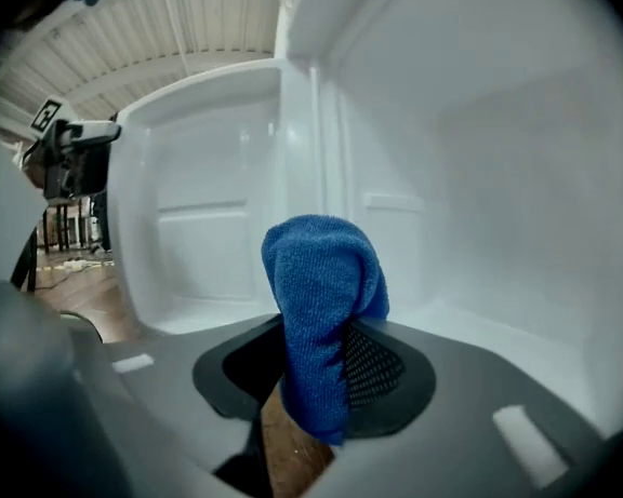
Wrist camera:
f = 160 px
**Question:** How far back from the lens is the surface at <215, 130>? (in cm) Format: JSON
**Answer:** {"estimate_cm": 16.1}

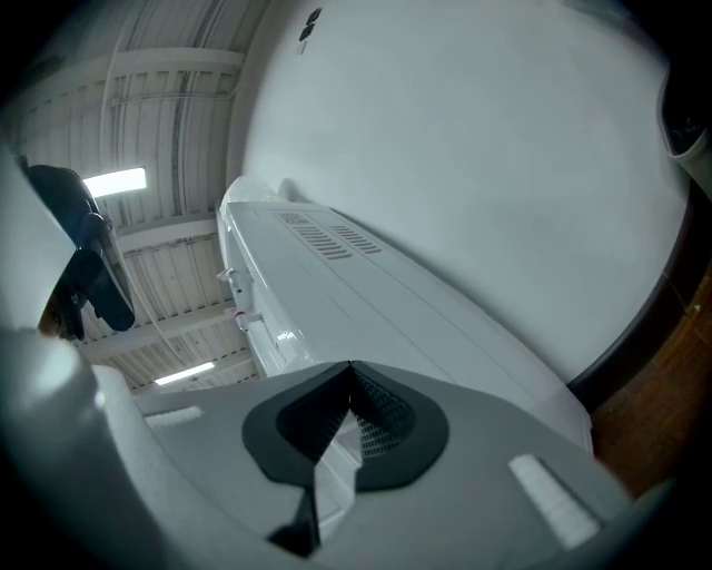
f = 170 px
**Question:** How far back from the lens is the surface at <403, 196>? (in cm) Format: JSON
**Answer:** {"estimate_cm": 31.5}

